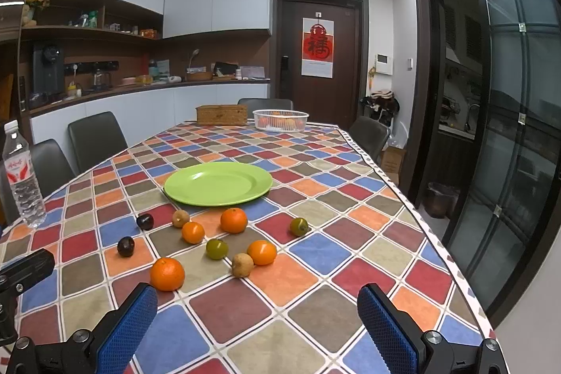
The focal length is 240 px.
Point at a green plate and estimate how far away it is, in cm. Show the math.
Pixel: (213, 184)
Opposite edges: (165, 184), (271, 184)
Apparent size = 271 - 165 = 106 px
Actual size ≈ 20.9 cm
Depth = focal length * actual size / apparent size = 240 * 20.9 / 106 = 47.3 cm
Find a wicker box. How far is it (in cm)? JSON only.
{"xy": [208, 114], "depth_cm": 112.1}
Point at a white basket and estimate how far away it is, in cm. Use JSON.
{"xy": [270, 120], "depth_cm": 100.3}
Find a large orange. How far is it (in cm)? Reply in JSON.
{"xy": [166, 271], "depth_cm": 23.5}
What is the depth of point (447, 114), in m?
1.62
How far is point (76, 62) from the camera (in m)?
1.21
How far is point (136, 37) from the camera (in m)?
1.61
